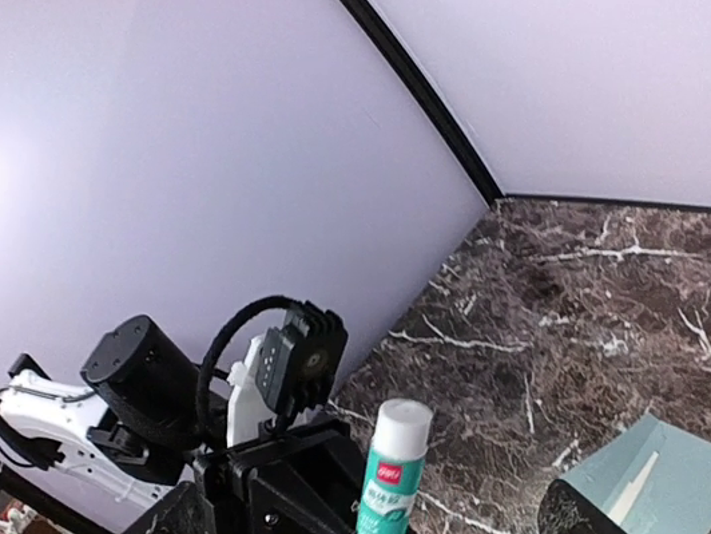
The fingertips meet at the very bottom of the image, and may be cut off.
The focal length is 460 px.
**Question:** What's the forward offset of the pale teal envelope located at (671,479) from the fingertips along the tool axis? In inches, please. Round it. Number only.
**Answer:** 6

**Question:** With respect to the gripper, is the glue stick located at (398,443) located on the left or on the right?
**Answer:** right

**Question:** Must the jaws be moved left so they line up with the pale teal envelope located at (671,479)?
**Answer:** no

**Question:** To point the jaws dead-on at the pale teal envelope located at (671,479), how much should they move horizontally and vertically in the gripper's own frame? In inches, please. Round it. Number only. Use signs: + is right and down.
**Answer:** 11, 9

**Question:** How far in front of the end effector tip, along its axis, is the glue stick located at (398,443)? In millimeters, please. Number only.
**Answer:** 63

